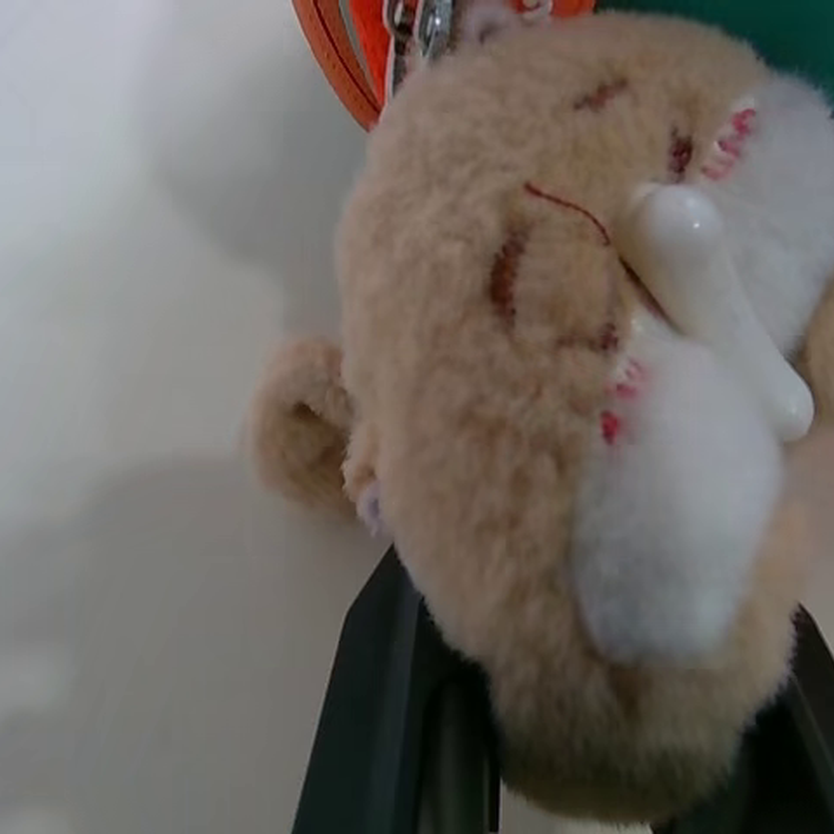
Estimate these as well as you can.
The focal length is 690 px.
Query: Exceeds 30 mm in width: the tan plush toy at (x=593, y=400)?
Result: Yes.
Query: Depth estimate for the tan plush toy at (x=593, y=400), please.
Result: Estimated at 58 mm.
